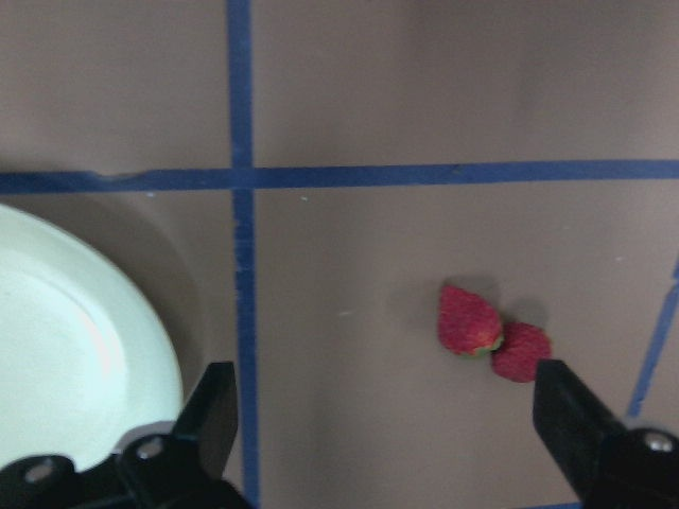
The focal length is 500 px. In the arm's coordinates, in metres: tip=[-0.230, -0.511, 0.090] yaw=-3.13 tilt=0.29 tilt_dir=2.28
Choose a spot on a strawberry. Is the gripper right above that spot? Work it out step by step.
Strawberry: at (470, 328)
Going straight down, the gripper lands at: (338, 254)
Error right in the image ≈ 0.062 m
Error up in the image ≈ -0.037 m
Image right, in the arm's axes = (cos(yaw), sin(yaw)) = (cos(-3.13), sin(-3.13)) = (-1.000, -0.012)
Image up, in the arm's axes = (-sin(yaw), cos(yaw)) = (0.012, -1.000)
Move = error right · image right + error up · image up = 0.062 · (-1.000, -0.012) + (-0.037) · (0.012, -1.000) = (-0.062, 0.036) m
Goal = tip + move = (-0.230, -0.511) + (-0.062, 0.036) = (-0.292, -0.475) m
Distance to move = √((-0.062)² + 0.036²) = 0.072 m
Lined up (within 0.02 m)? 0.072 ≥ 0.02, so no
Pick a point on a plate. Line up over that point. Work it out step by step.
Plate: at (90, 370)
Going straight down, the gripper lands at: (338, 254)
Error right in the image ≈ -0.120 m
Error up in the image ≈ -0.041 m
Image right, in the arm's axes = (cos(yaw), sin(yaw)) = (cos(-3.13), sin(-3.13)) = (-1.000, -0.012)
Image up, in the arm's axes = (-sin(yaw), cos(yaw)) = (0.012, -1.000)
Move = error right · image right + error up · image up = -0.120 · (-1.000, -0.012) + (-0.041) · (0.012, -1.000) = (0.120, 0.042) m
Goal = tip + move = (-0.230, -0.511) + (0.120, 0.042) = (-0.110, -0.469) m
Distance to move = √(0.120² + 0.042²) = 0.127 m
Already lined up (within 0.02 m)? 0.127 ≥ 0.02, so no
